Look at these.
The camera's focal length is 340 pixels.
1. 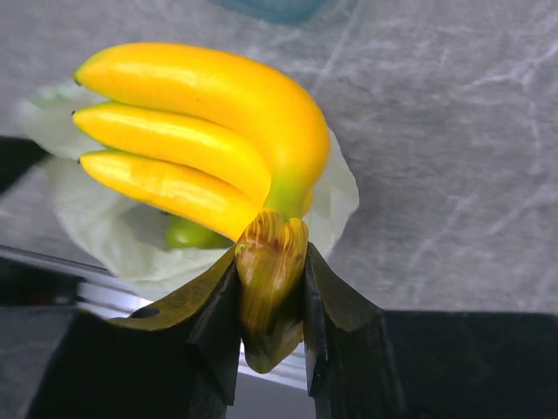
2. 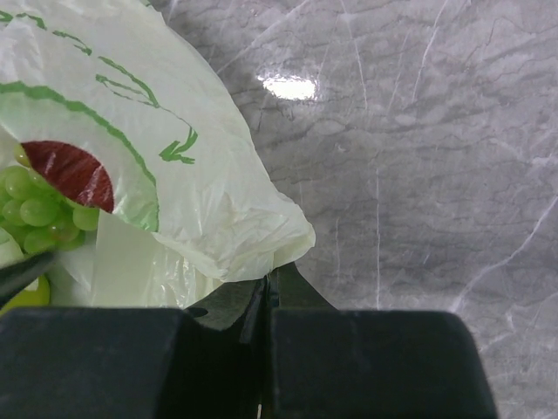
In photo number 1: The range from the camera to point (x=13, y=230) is 542 millimetres.
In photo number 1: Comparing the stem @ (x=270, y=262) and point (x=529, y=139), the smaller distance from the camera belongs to the stem @ (x=270, y=262).
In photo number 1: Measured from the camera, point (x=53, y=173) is 344 millimetres away.
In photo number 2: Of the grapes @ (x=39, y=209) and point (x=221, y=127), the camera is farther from the grapes @ (x=39, y=209).
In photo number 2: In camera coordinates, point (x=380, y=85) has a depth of 175 millimetres.
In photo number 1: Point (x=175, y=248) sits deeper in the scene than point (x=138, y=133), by 196 millimetres.
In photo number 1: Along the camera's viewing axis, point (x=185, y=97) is 162 millimetres out.
